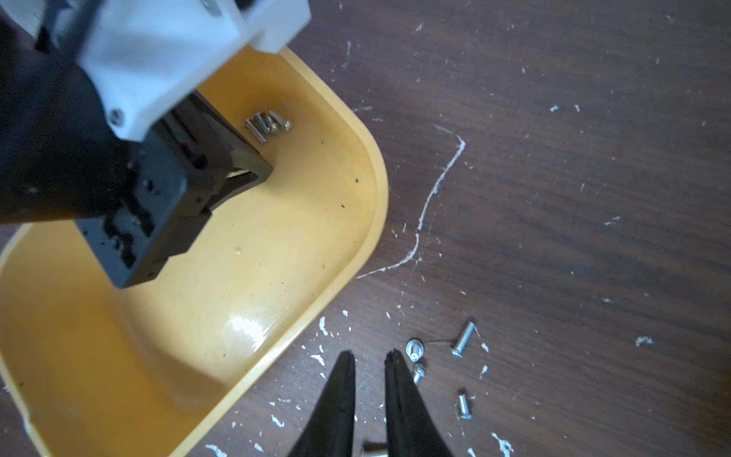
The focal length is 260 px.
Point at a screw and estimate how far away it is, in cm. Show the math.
Location: (468, 329)
Opposite edges: (454, 355), (470, 320)
Size in the image = sqrt((470 - 454)**2 + (355 - 320)**2) = 38 px
True size ~ 2.4 cm
Depth = focal length * true size / size in the image = 260 * 2.4 / 38 = 16.4 cm
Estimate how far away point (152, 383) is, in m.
0.197
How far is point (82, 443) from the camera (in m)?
0.153
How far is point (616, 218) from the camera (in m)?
0.166
